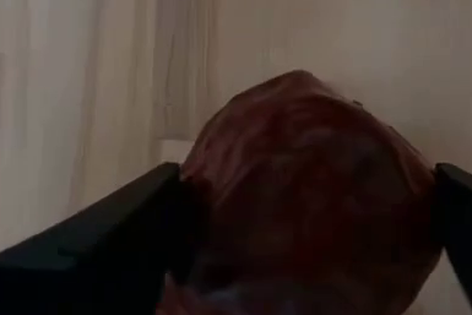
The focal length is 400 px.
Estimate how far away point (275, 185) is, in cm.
9.1
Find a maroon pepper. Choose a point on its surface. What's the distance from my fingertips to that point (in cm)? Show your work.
Where the fingertips would meet: pixel (313, 185), depth ≈ 11.0 cm
Maroon pepper: pixel (303, 202), depth ≈ 9.0 cm
Forward = object depth - fingertip depth = 9.0 - 11.0 = -2.0 cm
Right of the fingertips ≈ -0.4 cm
Down from the fingertips ≈ 0.1 cm
Total distance = √(forward² + right² + down²) = √((-2.0)² + (-0.4)² + 0.1²) = 2.0 cm
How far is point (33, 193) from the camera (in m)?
0.16
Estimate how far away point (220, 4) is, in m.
0.15
